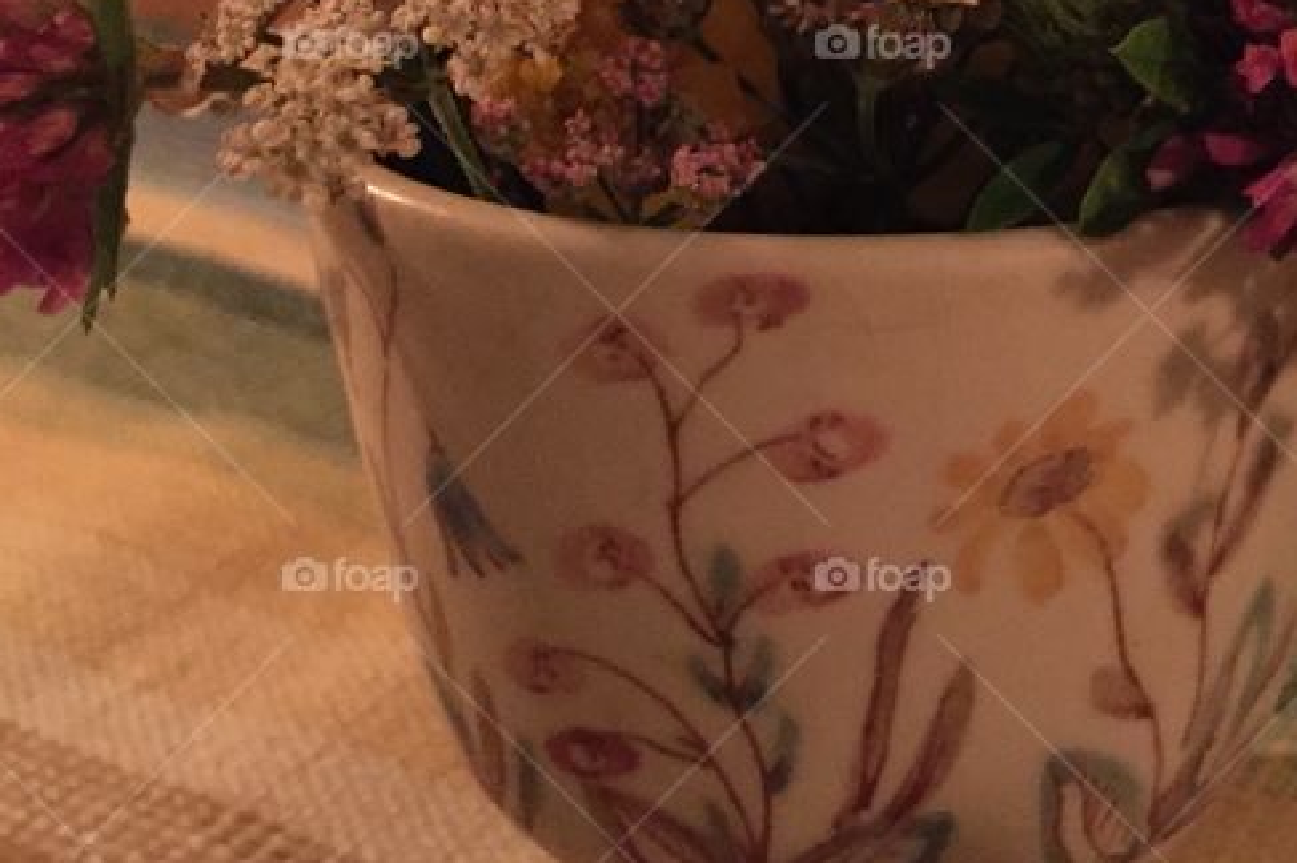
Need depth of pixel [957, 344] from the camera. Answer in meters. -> Around 0.252 m.
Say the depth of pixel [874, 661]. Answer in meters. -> Around 0.264 m.
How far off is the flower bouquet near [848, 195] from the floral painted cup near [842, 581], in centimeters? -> Around 3.0 cm.
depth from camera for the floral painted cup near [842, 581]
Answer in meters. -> Around 0.261 m.
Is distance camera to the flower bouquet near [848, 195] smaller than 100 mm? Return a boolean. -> False
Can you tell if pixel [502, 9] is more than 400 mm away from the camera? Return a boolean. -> False
